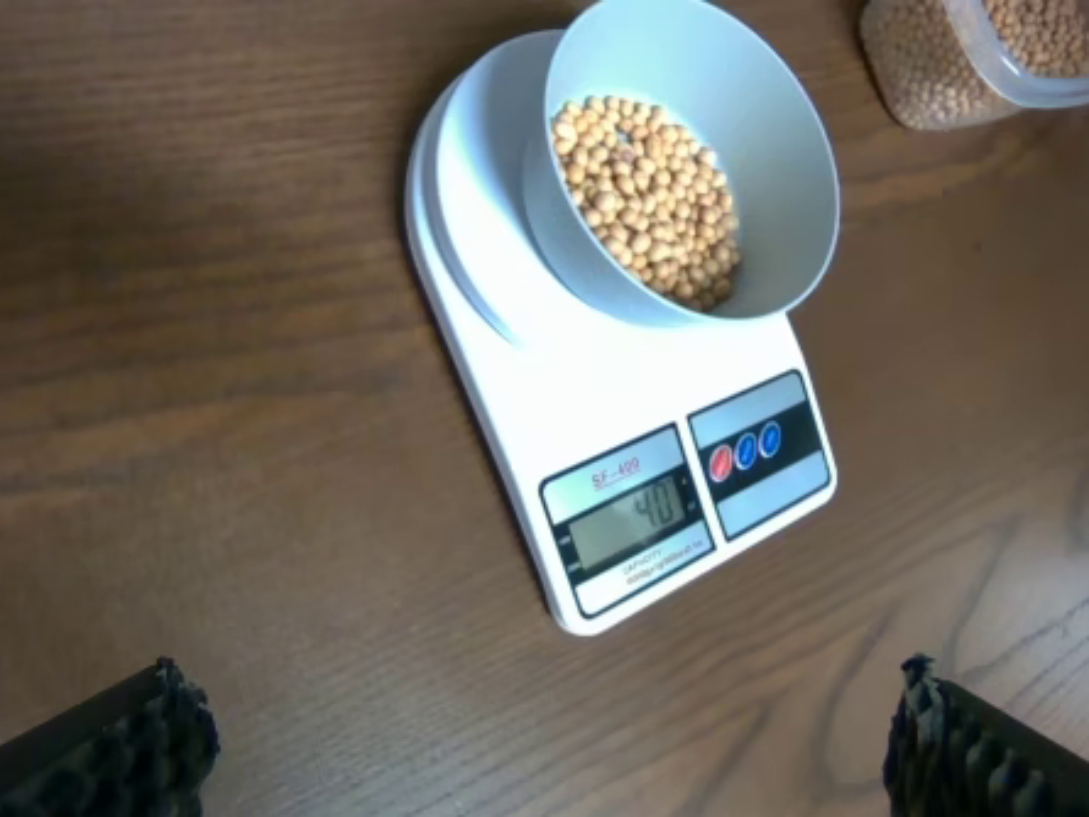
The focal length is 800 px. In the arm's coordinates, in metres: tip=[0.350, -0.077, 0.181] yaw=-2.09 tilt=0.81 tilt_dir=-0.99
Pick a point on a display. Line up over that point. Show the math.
Display: at (644, 512)
Going straight down, the gripper lands at: (300, 667)
Gap right in the image: about 0.122 m
Gap up in the image: about 0.059 m
Image right, in the arm's axes = (cos(yaw), sin(yaw)) = (cos(-2.09), sin(-2.09)) = (-0.496, -0.868)
Image up, in the arm's axes = (-sin(yaw), cos(yaw)) = (0.868, -0.496)
Move = gap right * image right + gap up * image up = 0.122 * (-0.496, -0.868) + 0.059 * (0.868, -0.496) = (-0.009, -0.135) m
New position = tip + move = (0.350, -0.077) + (-0.009, -0.135) = (0.341, -0.212) m
Distance to move = sqrt((-0.009)^2 + (-0.135)^2) = 0.135 m
Lined up before the move (within 0.02 m)? 0.135 >= 0.02, so no
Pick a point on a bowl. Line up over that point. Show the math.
Bowl: at (666, 52)
Going straight down, the gripper lands at: (300, 667)
Gap right in the image: about 0.101 m
Gap up in the image: about 0.225 m
Image right, in the arm's axes = (cos(yaw), sin(yaw)) = (cos(-2.09), sin(-2.09)) = (-0.496, -0.868)
Image up, in the arm's axes = (-sin(yaw), cos(yaw)) = (0.868, -0.496)
Move = gap right * image right + gap up * image up = 0.101 * (-0.496, -0.868) + 0.225 * (0.868, -0.496) = (0.145, -0.199) m
New position = tip + move = (0.350, -0.077) + (0.145, -0.199) = (0.495, -0.276) m
Distance to move = sqrt(0.145^2 + (-0.199)^2) = 0.246 m
Lined up before the move (within 0.02 m)? 0.246 >= 0.02, so no
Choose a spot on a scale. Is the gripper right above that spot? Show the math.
Scale: at (652, 424)
Going straight down, the gripper lands at: (300, 667)
Gap right in the image: about 0.122 m
Gap up in the image: about 0.094 m
Image right, in the arm's axes = (cos(yaw), sin(yaw)) = (cos(-2.09), sin(-2.09)) = (-0.496, -0.868)
Image up, in the arm's axes = (-sin(yaw), cos(yaw)) = (0.868, -0.496)
Move = gap right * image right + gap up * image up = 0.122 * (-0.496, -0.868) + 0.094 * (0.868, -0.496) = (0.021, -0.153) m
New position = tip + move = (0.350, -0.077) + (0.021, -0.153) = (0.371, -0.230) m
Distance to move = sqrt(0.021^2 + (-0.153)^2) = 0.154 m
Lined up (within 0.02 m)? 0.154 >= 0.02, so no
